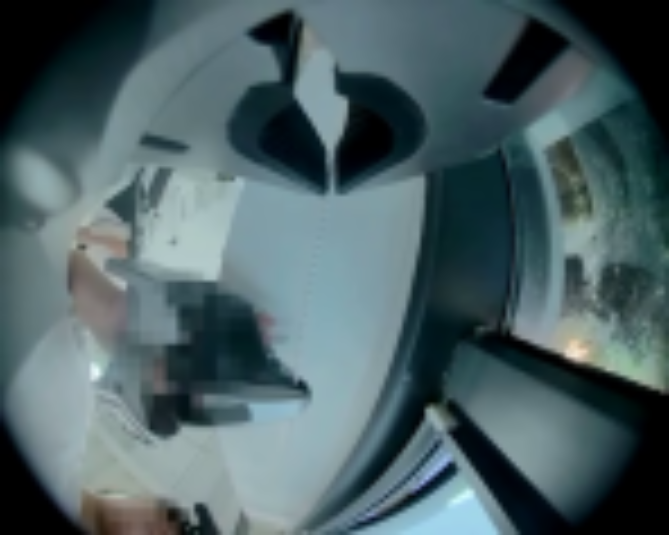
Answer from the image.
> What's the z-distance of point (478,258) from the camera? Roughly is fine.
14 cm
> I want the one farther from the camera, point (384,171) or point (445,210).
point (445,210)
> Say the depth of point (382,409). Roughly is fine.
14 cm
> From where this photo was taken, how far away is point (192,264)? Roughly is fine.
162 cm
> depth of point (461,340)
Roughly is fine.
13 cm
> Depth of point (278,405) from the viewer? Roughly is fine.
9 cm
